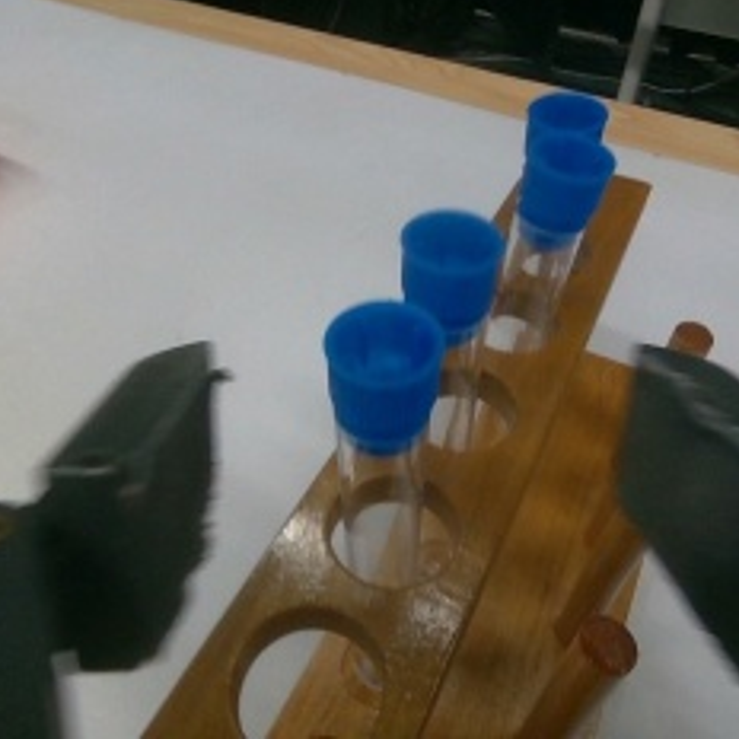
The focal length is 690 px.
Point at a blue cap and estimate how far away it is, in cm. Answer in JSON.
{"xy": [387, 339], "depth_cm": 9.5}
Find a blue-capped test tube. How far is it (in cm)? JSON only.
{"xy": [450, 237], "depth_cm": 11.2}
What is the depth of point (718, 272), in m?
0.30
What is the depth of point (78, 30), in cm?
50.7
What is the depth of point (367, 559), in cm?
11.1
